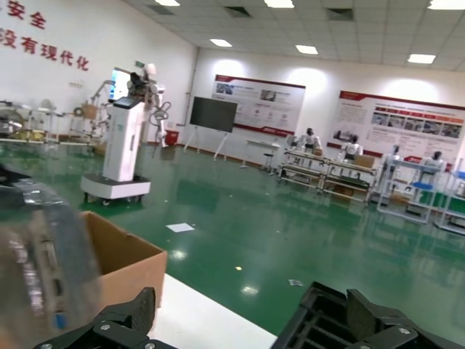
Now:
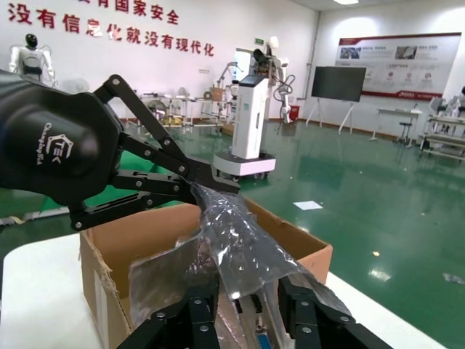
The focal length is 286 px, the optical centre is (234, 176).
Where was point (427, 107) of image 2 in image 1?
[284, 142]
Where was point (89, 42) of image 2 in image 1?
out of view
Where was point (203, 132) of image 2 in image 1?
[72, 151]
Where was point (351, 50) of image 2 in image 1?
[225, 86]
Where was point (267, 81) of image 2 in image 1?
[142, 104]
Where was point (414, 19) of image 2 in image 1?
[273, 70]
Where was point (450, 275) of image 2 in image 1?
[293, 280]
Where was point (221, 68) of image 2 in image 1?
[97, 85]
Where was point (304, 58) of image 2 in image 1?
[183, 87]
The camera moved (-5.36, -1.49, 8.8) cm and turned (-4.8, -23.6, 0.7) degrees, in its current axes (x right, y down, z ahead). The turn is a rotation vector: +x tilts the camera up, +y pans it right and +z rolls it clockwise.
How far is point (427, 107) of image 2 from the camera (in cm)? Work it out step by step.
In image 1: (284, 142)
Lens distortion: small
With the camera's turn undone = (284, 142) rotated by (4.8, 23.6, -0.7) degrees = (425, 107)
Shift in x = 425 − 427 = -2 px, too small to triangulate
Depth ≈ 587.3 cm
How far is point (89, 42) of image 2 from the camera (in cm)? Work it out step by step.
In image 1: out of view, so can't triangulate
Depth ≈ 540.0 cm
